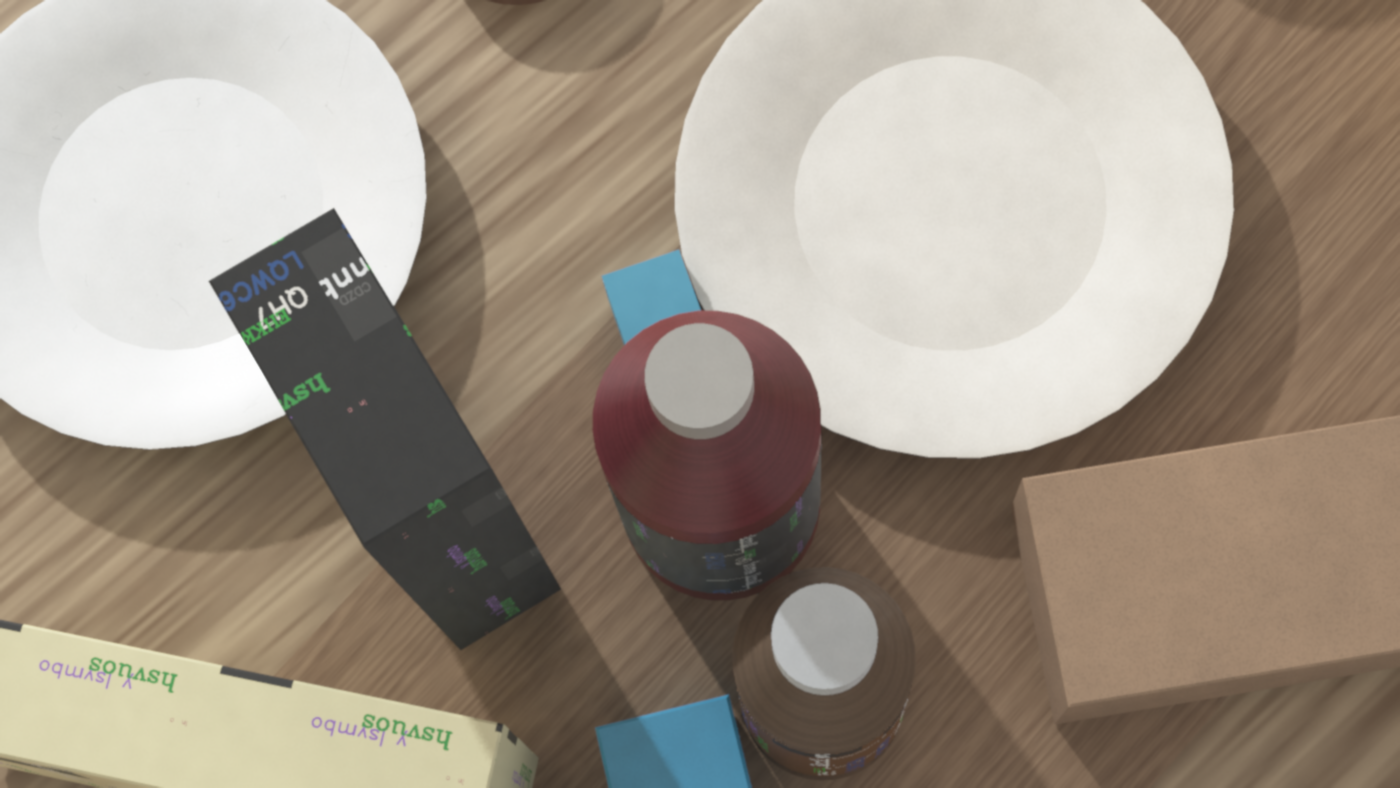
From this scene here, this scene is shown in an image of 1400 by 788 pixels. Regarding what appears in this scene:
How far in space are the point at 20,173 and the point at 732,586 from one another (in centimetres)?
30.0

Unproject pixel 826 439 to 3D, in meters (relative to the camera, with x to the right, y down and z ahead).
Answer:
(0.044, 0.016, 0.831)

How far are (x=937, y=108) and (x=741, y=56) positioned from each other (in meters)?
0.072

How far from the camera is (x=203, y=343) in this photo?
847 mm

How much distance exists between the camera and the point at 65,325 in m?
0.849

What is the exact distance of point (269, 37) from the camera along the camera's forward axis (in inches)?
34.13

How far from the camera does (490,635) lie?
819mm

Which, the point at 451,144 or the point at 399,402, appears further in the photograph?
the point at 451,144

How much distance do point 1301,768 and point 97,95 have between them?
48.4cm

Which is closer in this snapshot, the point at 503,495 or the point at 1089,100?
the point at 503,495

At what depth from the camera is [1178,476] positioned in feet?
2.539

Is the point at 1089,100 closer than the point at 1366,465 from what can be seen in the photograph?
No

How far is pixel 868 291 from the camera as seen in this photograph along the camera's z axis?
83.9 cm

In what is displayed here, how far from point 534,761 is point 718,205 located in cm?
20.2

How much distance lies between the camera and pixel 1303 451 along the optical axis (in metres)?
0.774

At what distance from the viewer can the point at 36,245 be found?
2.818ft

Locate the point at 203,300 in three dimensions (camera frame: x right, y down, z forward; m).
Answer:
(-0.176, -0.033, 0.852)
